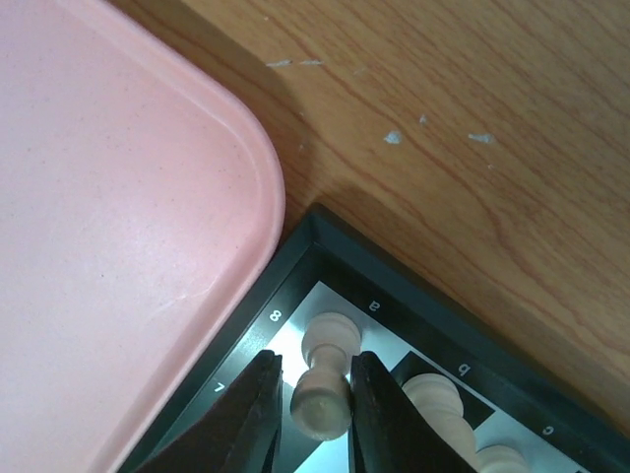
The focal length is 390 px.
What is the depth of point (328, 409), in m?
0.082
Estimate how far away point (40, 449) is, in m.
0.151
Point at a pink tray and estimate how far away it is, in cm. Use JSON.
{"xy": [143, 196], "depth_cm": 11.9}
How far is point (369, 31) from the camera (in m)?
0.104
